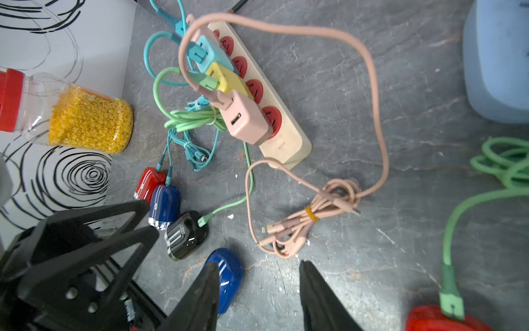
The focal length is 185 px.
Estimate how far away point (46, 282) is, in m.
0.120
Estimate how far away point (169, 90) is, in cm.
39.3
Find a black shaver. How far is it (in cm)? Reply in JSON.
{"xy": [186, 234], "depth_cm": 26.8}
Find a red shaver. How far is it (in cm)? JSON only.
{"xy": [149, 183], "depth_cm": 34.3}
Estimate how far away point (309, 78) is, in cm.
21.9
